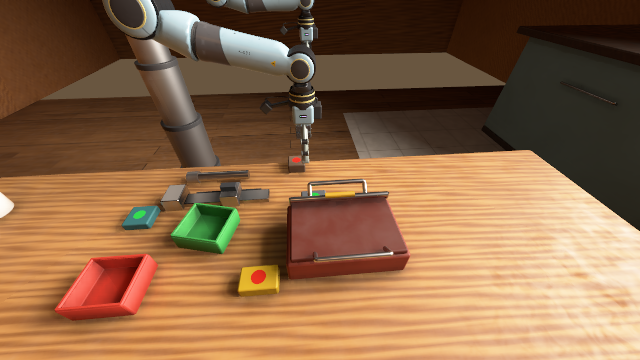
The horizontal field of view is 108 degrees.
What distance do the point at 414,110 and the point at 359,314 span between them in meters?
2.76

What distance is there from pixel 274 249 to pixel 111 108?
343.2 centimetres

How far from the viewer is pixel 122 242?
487mm

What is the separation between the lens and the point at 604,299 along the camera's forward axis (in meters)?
0.40

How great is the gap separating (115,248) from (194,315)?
0.25m

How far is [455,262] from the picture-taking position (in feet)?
1.49

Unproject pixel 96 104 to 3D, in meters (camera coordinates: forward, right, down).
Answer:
(2.829, -2.725, -0.920)

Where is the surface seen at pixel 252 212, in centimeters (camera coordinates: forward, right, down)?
(54.9, -16.0, 7.7)

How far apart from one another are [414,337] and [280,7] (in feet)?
3.49

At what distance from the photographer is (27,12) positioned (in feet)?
9.34

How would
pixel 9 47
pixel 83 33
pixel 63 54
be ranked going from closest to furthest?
pixel 9 47 → pixel 63 54 → pixel 83 33

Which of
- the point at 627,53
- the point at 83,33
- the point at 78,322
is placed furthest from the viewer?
the point at 83,33

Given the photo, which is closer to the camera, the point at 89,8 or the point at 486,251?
the point at 486,251

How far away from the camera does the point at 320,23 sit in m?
4.22

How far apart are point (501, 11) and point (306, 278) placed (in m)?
4.83

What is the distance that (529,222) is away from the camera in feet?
1.74

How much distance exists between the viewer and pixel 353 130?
7.774 feet

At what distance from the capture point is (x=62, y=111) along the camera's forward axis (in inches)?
105.68

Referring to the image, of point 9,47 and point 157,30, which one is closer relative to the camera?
point 157,30

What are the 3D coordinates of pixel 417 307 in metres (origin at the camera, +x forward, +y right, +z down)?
(0.394, 0.165, 0.216)

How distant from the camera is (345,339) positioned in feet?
1.18

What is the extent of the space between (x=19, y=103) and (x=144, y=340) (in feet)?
13.67
